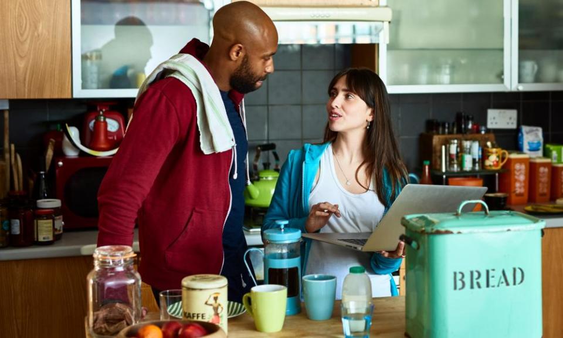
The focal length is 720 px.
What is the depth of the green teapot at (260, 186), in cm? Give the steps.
Edge pixels: (266, 169), (255, 207)
Actual size ≈ 16.7 cm
Apparent size = √((266 − 255)² + (207 − 169)²) = 40 px
Distance = focal length × actual size ÷ apparent size = 720 × 16.7 ÷ 40 = 300.6 cm
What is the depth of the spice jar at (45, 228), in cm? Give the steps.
Edge pixels: (44, 208), (44, 244)
Actual size ≈ 13.7 cm
Apparent size = 244 − 208 = 36 px
Distance = focal length × actual size ÷ apparent size = 720 × 13.7 ÷ 36 = 274.0 cm
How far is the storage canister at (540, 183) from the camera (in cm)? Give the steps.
Edge pixels: (540, 157), (539, 203)
Actual size ≈ 22.4 cm
Apparent size = √((540 − 539)² + (203 − 157)²) = 46 px
Distance = focal length × actual size ÷ apparent size = 720 × 22.4 ÷ 46 = 350.6 cm
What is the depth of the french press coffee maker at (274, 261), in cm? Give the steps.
Edge pixels: (286, 220), (286, 315)
Actual size ≈ 21.5 cm
Apparent size = 315 − 220 = 95 px
Distance = focal length × actual size ÷ apparent size = 720 × 21.5 ÷ 95 = 162.9 cm
